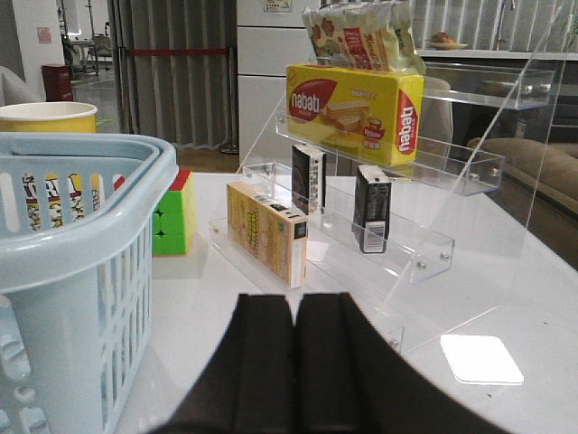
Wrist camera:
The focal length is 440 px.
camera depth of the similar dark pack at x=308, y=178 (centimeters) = 50.0
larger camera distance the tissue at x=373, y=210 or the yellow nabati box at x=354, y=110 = yellow nabati box
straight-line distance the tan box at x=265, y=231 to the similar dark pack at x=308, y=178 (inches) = 3.1
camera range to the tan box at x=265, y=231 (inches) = 20.3
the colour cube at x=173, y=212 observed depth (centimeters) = 55.2
